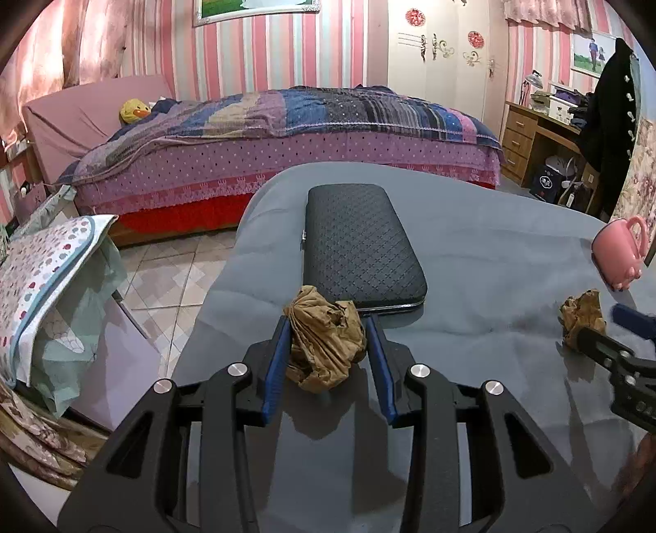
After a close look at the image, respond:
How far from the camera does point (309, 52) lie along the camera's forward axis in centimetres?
201.4

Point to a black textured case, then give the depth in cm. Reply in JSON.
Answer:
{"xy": [361, 242], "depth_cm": 19.2}

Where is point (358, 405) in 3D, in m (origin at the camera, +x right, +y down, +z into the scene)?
(0.016, 0.074, 0.115)

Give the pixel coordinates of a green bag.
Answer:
(74, 312)

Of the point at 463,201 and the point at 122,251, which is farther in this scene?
the point at 122,251

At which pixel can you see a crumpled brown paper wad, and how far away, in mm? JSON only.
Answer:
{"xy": [326, 340], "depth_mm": 104}

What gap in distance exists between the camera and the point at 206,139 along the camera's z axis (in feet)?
2.52

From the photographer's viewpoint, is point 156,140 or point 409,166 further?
point 409,166

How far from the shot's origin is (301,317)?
4.37 inches

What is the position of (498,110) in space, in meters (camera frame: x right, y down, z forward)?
(1.988, -1.753, 2.063)

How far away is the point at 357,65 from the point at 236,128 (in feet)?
7.52

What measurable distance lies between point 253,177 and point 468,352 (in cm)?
92.6

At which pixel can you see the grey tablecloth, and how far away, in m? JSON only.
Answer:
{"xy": [472, 254], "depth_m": 0.201}

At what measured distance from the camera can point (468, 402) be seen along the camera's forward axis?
0.199 ft

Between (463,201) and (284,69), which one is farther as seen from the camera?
(284,69)

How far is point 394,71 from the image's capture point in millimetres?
1792

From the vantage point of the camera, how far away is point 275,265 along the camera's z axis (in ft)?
0.64

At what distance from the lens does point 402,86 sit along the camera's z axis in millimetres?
1889

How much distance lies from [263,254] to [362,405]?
5.51 inches

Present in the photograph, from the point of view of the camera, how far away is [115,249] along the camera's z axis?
15.97 inches

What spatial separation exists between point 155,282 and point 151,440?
106.5 cm
